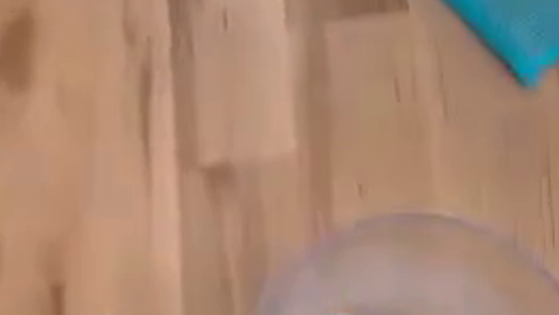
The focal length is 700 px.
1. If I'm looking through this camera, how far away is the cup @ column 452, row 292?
238mm
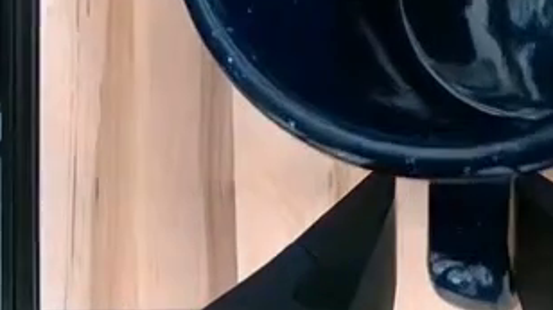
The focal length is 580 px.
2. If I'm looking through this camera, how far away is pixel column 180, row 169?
229mm
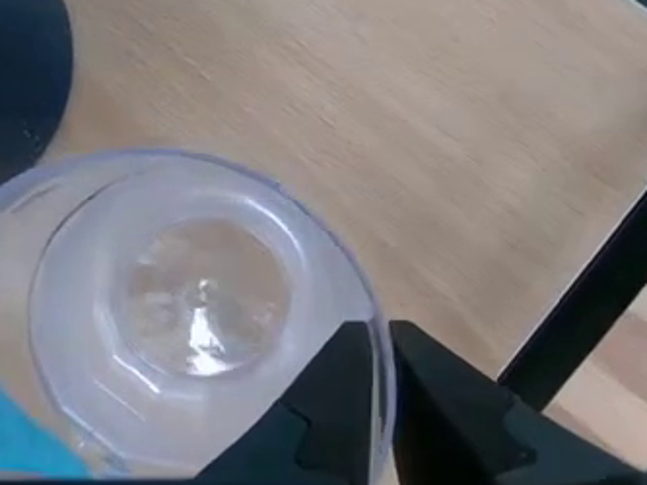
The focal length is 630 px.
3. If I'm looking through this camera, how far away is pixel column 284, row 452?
62mm
